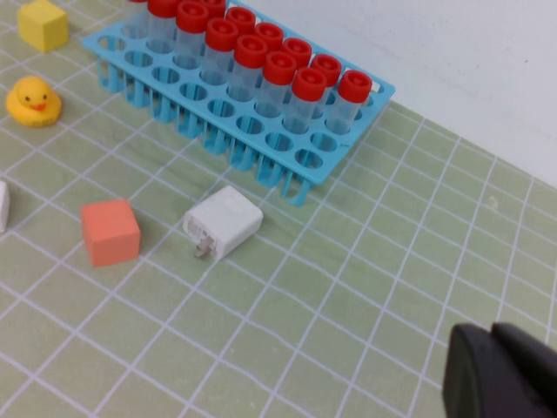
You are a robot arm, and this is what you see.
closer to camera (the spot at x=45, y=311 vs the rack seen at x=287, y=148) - The spot at x=45, y=311.
